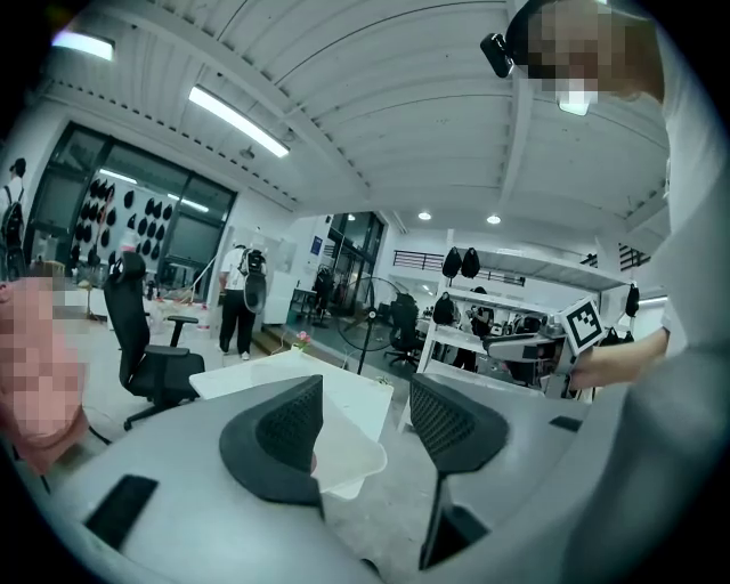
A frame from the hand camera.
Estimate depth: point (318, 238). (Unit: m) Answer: Estimated at 4.389m.
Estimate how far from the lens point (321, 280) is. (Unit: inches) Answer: 179.1in from the camera.
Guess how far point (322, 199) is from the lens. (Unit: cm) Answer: The camera is 315.8cm from point (322, 199).
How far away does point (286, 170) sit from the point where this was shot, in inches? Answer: Approximately 93.0in.
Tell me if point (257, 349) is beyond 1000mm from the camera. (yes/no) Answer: Yes.
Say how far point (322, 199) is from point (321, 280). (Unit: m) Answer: Straight line: 2.113m.
